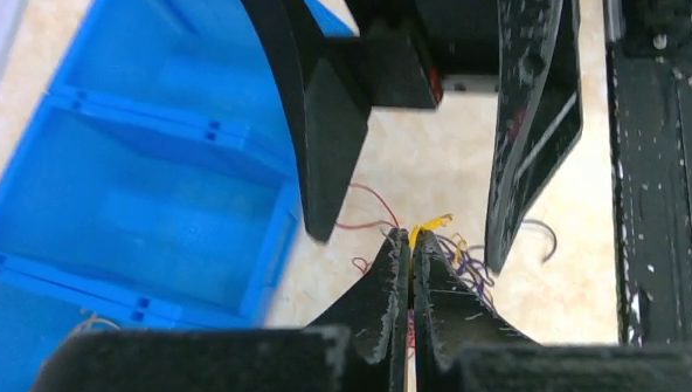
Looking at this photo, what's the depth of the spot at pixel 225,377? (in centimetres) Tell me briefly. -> The depth is 3.5 centimetres.
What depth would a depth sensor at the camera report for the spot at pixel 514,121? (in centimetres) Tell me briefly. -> It's roughly 17.2 centimetres from the lens.
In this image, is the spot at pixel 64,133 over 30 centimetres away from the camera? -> yes
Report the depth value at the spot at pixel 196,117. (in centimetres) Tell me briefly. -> Close to 44.9 centimetres.
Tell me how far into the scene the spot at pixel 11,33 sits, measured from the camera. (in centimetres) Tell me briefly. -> 68.0 centimetres or so.
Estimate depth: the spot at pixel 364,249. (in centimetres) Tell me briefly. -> Close to 50.0 centimetres.
